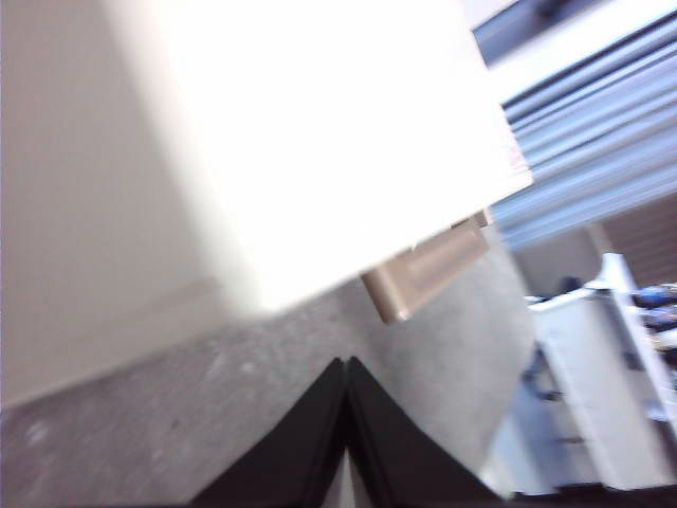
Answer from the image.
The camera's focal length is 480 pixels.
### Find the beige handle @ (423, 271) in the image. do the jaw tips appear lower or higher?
lower

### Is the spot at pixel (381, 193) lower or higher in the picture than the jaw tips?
higher

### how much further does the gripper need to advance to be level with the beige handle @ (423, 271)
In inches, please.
3.5

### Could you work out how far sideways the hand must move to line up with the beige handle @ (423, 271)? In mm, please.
right 33

